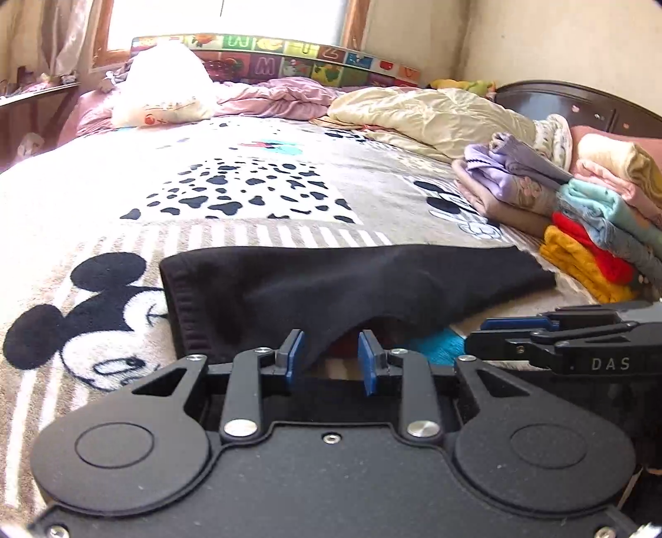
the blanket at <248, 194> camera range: 0.39 m
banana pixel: No banana visible
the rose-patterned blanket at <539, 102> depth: Rose-patterned blanket not found
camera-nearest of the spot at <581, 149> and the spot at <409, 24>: The spot at <581, 149>
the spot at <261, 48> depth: 1.29 m
